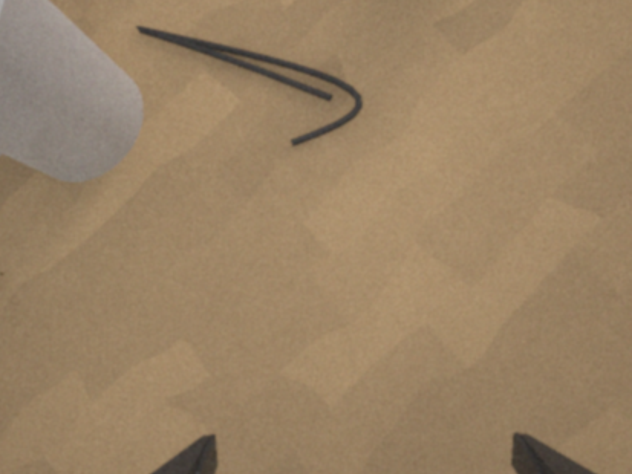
(1) The mug at (20, 72) — depth?
Solution: around 226 mm
(2) From the camera's point of view, is the spot at (267, 401) or the spot at (323, 86) farther away?
Solution: the spot at (323, 86)
(3) How distant is the spot at (149, 457) from the mug at (20, 72)?
Solution: around 219 mm
(4) Estimate the distance from the camera to the spot at (149, 457).
Solution: around 263 mm
(5) The spot at (236, 155) is how far from the camera?
Solution: around 297 mm
